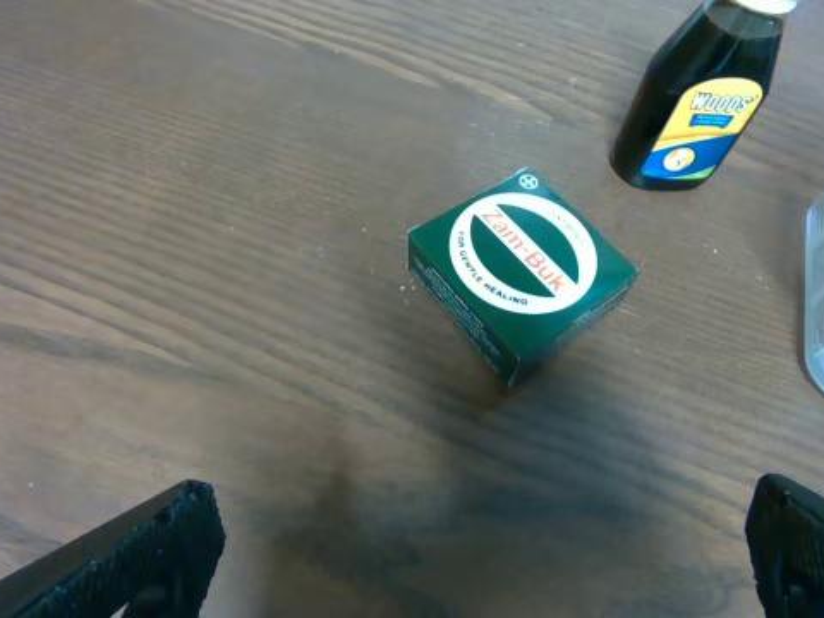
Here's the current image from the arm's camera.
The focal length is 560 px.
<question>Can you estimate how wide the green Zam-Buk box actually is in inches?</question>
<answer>approximately 2.5 inches</answer>
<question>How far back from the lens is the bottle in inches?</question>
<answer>approximately 8.7 inches</answer>
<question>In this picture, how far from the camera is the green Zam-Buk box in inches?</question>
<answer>approximately 8.1 inches</answer>
